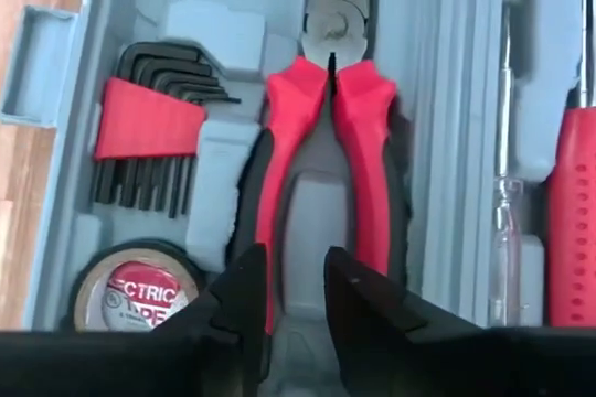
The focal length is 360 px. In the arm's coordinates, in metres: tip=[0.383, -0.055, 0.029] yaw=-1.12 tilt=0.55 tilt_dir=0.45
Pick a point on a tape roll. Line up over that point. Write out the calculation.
Tape roll: at (137, 292)
Going straight down, the gripper lands at: (297, 264)
Gap right in the picture ≈ -0.053 m
Gap up in the picture ≈ -0.009 m
Picture right, in the arm's axes = (cos(yaw), sin(yaw)) = (cos(-1.12), sin(-1.12)) = (0.436, -0.900)
Picture up, in the arm's axes = (-sin(yaw), cos(yaw)) = (0.900, 0.436)
Move = gap right × picture right + gap up × picture up = -0.053 × (0.436, -0.900) + (-0.009) × (0.900, 0.436) = (-0.031, 0.044) m
New position = tip + move = (0.383, -0.055) + (-0.031, 0.044) = (0.352, -0.011) m
Length of the move = √((-0.031)² + 0.044²) = 0.054 m
Lined up already (within 0.02 m)? 0.054 ≥ 0.02, so no
